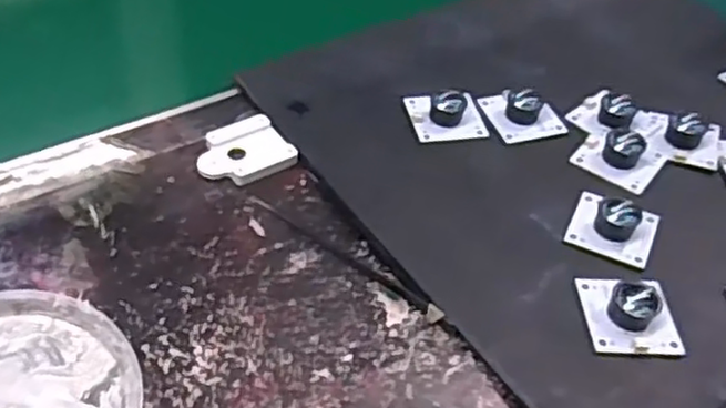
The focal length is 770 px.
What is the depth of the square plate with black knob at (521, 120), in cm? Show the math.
Endpoints: (475, 100), (568, 132)
Real size: about 6.1 cm
Apparent size = sqrt((568 - 475)^2 + (132 - 100)^2) = 98 px
Distance = focal length * real size / apparent size = 770 * 6.1 / 98 = 47.9 cm
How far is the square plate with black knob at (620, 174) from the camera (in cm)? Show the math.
Endpoints: (585, 138), (658, 173)
Real size: about 4.8 cm
Apparent size = sqrt((658 - 585)^2 + (173 - 138)^2) = 81 px
Distance = focal length * real size / apparent size = 770 * 4.8 / 81 = 45.6 cm
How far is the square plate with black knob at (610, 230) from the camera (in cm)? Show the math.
Endpoints: (573, 212), (653, 242)
Real size: about 4.6 cm
Apparent size = sqrt((653 - 573)^2 + (242 - 212)^2) = 85 px
Distance = focal length * real size / apparent size = 770 * 4.6 / 85 = 41.7 cm
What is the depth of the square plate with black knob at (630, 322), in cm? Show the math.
Endpoints: (574, 281), (685, 353)
Real size: about 6.5 cm
Apparent size = sqrt((685 - 574)^2 + (353 - 281)^2) = 132 px
Distance = focal length * real size / apparent size = 770 * 6.5 / 132 = 37.9 cm
